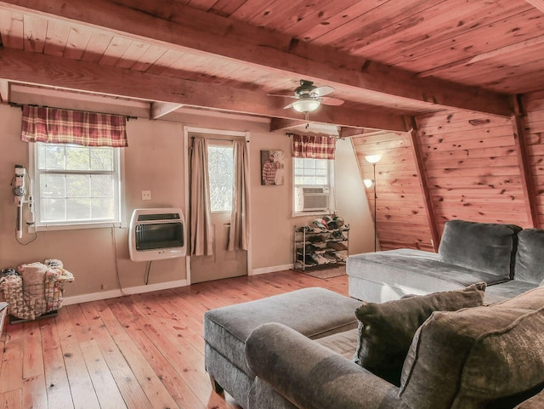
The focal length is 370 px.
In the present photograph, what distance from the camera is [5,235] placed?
3.89 metres

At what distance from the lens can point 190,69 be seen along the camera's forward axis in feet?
10.7

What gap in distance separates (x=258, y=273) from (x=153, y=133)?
251 cm

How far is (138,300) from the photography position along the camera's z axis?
4.37m

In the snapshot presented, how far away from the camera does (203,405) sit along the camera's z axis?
231 centimetres

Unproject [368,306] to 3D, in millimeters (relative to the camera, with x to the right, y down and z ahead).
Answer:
(351, 371, 1360)

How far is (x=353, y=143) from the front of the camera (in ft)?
21.4

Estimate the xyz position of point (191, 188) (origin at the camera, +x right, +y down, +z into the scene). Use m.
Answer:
(-1.07, -0.22, 5.00)

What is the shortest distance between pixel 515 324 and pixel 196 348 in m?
2.58

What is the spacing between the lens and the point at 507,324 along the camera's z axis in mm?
1034

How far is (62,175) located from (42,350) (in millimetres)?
1967

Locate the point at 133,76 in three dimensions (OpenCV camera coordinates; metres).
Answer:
(-1.20, -1.10, 3.22)

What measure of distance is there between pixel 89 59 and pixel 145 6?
1226 mm

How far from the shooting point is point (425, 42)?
2621 mm

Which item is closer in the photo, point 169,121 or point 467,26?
point 467,26

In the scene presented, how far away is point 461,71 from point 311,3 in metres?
1.99

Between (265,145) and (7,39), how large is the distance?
11.5 feet

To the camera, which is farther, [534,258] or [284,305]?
[534,258]

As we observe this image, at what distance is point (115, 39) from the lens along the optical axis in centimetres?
260

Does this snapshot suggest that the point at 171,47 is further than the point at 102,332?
No

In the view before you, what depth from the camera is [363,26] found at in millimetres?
2344

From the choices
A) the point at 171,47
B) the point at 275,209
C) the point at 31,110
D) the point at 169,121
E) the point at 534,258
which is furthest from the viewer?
the point at 275,209

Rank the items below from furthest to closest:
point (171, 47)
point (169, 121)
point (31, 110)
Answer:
point (169, 121), point (31, 110), point (171, 47)
